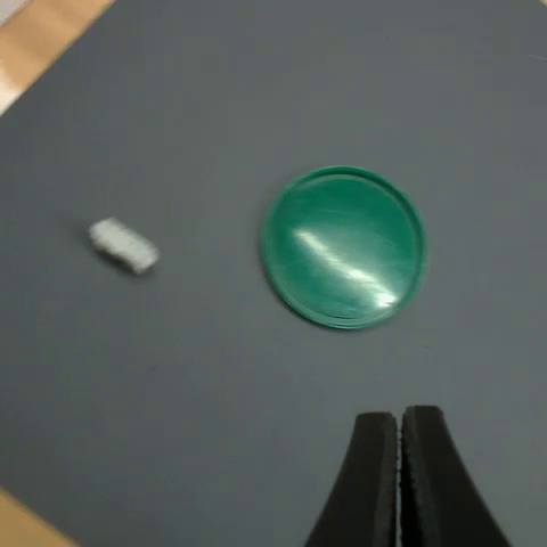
**Question:** width check, the green lid vs 6 cm: is it wider
(yes/no)
**Answer:** yes

**Question:** Camera distance of the white terminal? Use centimetres.
**Answer:** 33.8

